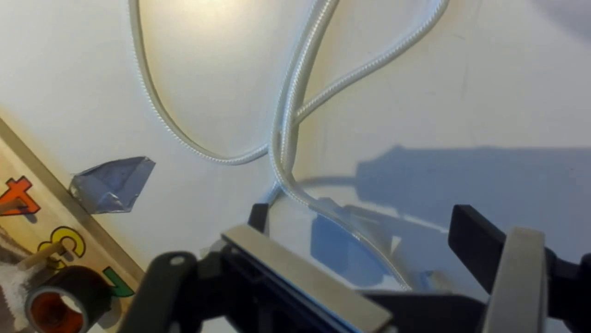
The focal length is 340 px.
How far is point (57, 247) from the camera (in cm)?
24.9
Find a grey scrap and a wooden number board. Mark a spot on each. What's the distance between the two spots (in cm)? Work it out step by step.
Grey scrap: at (115, 185), depth ~ 24.6 cm
Wooden number board: at (42, 180), depth ~ 23.8 cm
Difference across the image ~ 4.7 cm
Depth difference = 24.6 - 23.8 = 0.8 cm
Distance = sqrt(difference across the image**2 + depth difference**2) = sqrt(4.7**2 + 0.8**2) = 4.8 cm
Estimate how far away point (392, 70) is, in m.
0.211
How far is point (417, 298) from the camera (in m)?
0.093
